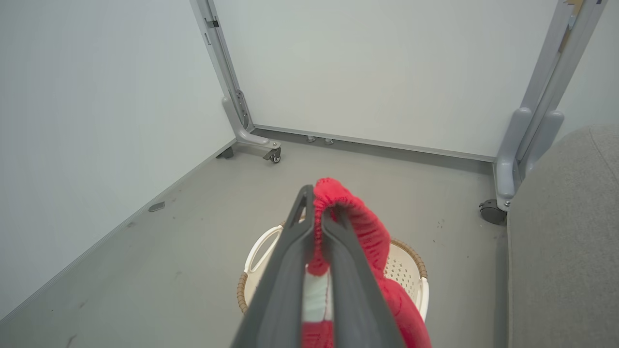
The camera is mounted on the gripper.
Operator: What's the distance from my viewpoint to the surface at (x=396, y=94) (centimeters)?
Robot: 71.1 centimeters
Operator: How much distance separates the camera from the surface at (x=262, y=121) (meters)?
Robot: 1.047 meters
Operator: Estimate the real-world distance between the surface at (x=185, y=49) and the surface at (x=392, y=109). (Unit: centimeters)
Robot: 67.3 centimeters
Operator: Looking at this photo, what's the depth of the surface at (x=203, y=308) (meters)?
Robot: 0.545 meters
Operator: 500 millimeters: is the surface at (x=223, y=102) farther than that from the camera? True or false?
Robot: true
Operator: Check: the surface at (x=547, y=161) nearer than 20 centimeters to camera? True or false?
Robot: false
